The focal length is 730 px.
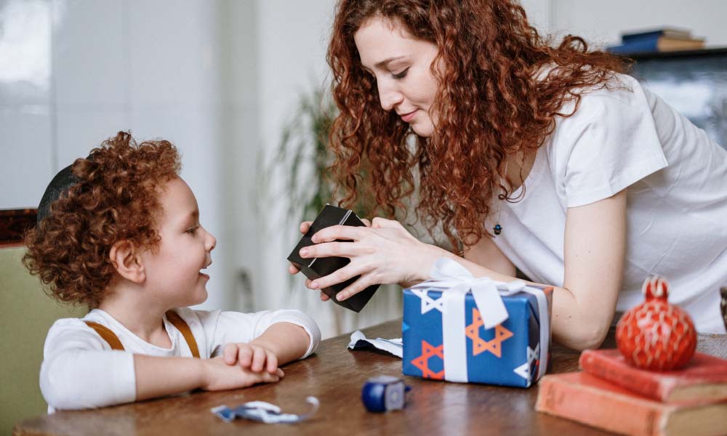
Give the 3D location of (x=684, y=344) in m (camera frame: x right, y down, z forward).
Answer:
(0.39, 0.15, 0.88)

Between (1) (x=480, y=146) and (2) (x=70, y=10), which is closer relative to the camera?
(1) (x=480, y=146)

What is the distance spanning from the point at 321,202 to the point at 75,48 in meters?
1.22

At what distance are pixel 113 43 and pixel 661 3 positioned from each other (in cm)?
250

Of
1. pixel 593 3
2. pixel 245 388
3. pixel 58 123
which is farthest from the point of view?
pixel 593 3

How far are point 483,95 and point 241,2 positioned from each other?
8.62ft

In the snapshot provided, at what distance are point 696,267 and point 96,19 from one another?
2.41 metres

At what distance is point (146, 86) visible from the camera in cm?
322

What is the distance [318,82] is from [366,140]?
200 centimetres

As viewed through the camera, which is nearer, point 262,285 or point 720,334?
point 720,334

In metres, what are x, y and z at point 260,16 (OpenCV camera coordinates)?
(-0.55, -1.09, 3.92)

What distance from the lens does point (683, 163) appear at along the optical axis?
159 centimetres

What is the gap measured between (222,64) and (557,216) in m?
2.53

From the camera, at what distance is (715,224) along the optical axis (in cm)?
163

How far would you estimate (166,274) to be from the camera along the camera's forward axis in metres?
1.32

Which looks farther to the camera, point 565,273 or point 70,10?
point 70,10

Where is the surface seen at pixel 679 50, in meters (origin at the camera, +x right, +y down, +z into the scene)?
(1.24, -0.66, 2.86)

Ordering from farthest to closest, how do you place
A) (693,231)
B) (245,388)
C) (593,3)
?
(593,3), (693,231), (245,388)

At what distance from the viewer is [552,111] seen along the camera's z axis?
1.45 meters

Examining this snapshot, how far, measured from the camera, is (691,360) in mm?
948

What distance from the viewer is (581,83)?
1.48 meters

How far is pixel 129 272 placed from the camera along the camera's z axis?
51.0 inches

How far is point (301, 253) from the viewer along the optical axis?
4.43 feet
